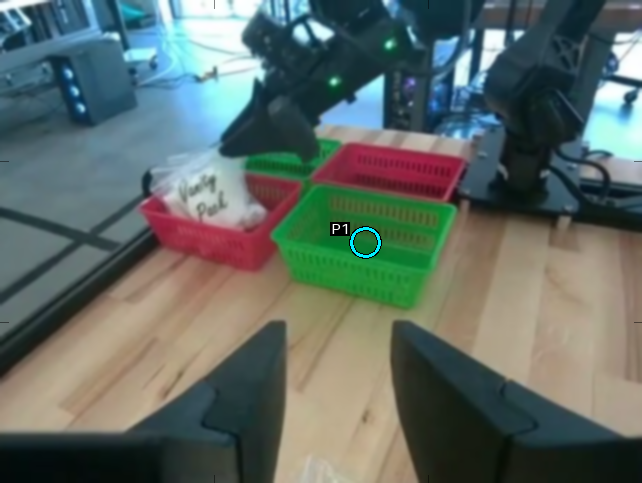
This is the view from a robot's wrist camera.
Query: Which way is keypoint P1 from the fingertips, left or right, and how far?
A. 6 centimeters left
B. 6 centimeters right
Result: B
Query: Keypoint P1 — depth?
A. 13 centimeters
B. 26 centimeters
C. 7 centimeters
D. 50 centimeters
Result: D
